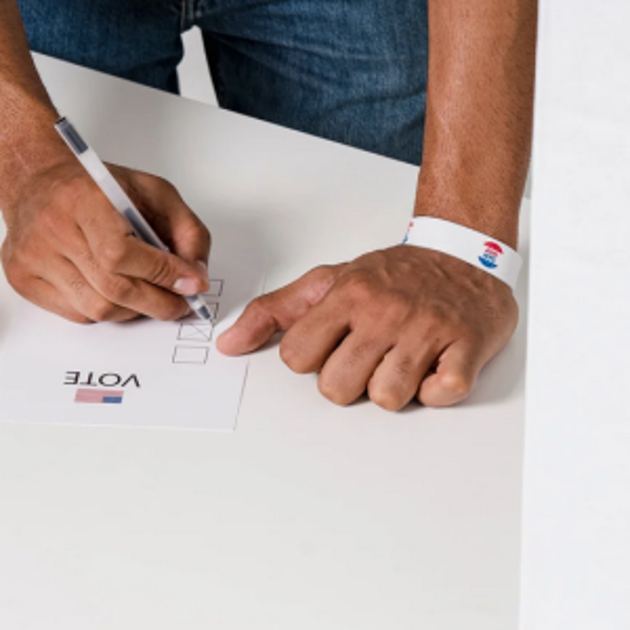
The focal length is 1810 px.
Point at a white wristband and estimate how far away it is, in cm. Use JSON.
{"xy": [465, 246], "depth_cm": 98.6}
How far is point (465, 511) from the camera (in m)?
0.866
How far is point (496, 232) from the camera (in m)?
0.998
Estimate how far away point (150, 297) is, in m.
0.952
